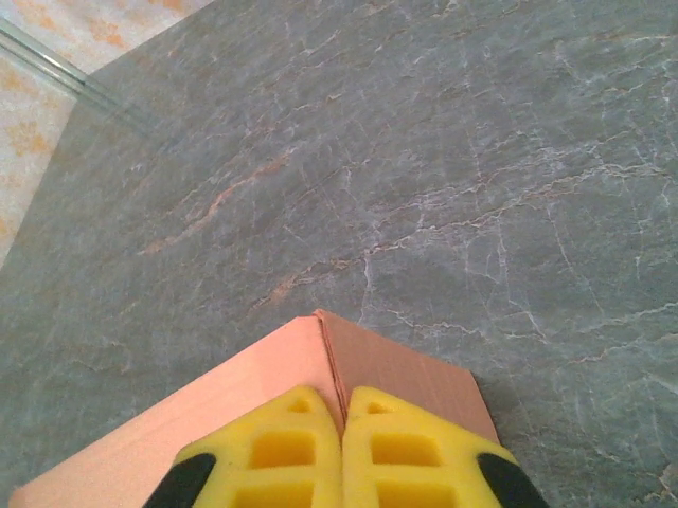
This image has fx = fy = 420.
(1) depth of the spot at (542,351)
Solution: Approximately 6.4 inches.
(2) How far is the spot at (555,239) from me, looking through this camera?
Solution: Roughly 6.8 inches from the viewpoint.
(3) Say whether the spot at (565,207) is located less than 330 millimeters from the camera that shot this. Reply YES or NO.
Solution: YES.
